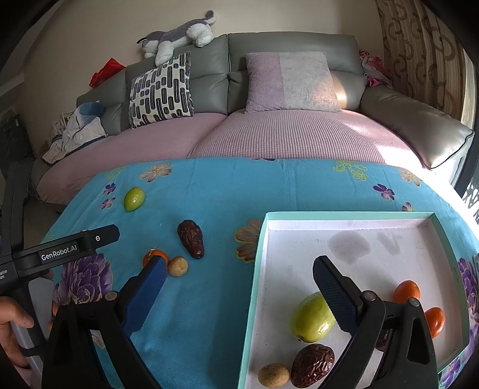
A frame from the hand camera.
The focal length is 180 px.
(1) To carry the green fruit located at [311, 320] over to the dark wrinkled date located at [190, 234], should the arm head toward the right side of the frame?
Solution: no
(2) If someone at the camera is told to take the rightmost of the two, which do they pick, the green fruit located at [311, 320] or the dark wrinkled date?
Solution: the green fruit
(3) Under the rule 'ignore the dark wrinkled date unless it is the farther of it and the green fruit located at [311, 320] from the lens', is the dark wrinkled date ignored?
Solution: no
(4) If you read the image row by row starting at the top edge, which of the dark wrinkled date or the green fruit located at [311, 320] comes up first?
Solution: the dark wrinkled date
